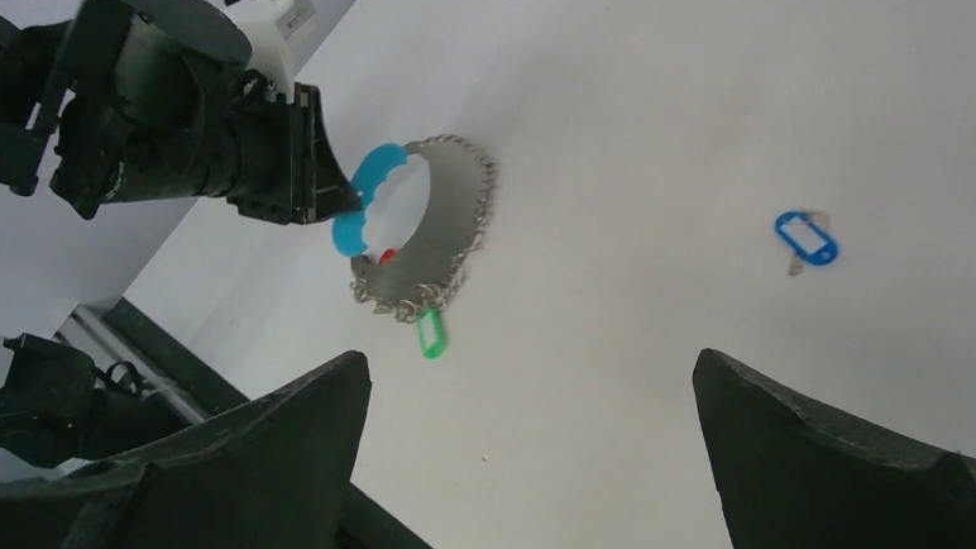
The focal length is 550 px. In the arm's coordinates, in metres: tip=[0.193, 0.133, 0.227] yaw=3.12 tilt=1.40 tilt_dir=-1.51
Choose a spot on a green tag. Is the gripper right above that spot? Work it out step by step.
Green tag: at (430, 321)
Going straight down, the gripper lands at: (681, 484)
Gap right in the image ≈ -0.194 m
Gap up in the image ≈ 0.146 m
Image right, in the arm's axes = (cos(yaw), sin(yaw)) = (cos(3.12), sin(3.12)) = (-1.000, 0.022)
Image up, in the arm's axes = (-sin(yaw), cos(yaw)) = (-0.022, -1.000)
Move = gap right × image right + gap up × image up = -0.194 × (-1.000, 0.022) + 0.146 × (-0.022, -1.000) = (0.191, -0.150) m
New position = tip + move = (0.193, 0.133) + (0.191, -0.150) = (0.384, -0.017) m
Length of the move = √(0.191² + (-0.150)²) = 0.243 m
Lined up (within 0.02 m)? 0.243 ≥ 0.02, so no
